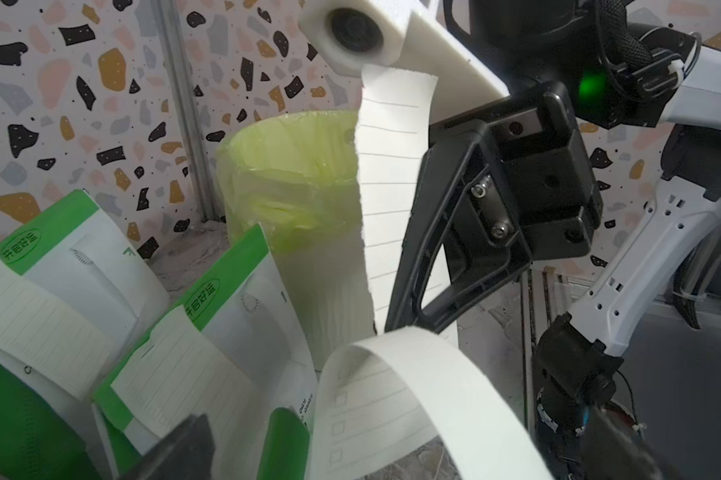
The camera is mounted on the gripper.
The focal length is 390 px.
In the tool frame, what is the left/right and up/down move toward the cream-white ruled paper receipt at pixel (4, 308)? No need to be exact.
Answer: 34 cm to the left and 13 cm down
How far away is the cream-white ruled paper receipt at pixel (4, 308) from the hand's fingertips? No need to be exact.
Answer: About 42 cm
